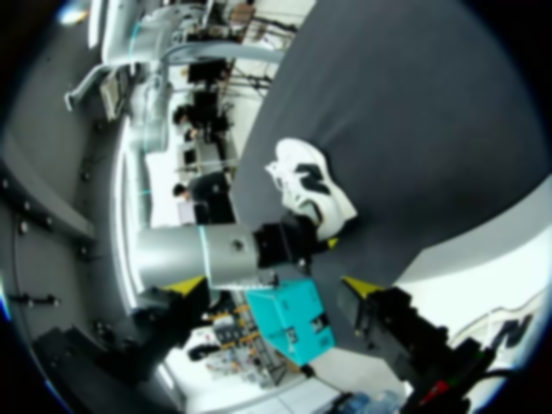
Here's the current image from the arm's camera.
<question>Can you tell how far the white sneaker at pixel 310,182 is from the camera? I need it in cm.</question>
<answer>Around 39.7cm.</answer>
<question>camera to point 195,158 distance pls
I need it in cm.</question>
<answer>Around 334.7cm.</answer>
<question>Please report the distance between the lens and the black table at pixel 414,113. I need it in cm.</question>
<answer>Around 20.9cm.</answer>
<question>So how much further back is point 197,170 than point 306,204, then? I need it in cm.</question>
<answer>Around 290.7cm.</answer>
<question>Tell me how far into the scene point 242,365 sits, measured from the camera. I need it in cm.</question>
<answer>Around 246.4cm.</answer>
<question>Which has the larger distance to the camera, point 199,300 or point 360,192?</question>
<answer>Point 360,192.</answer>
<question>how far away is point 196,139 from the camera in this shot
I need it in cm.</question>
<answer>Around 327.2cm.</answer>
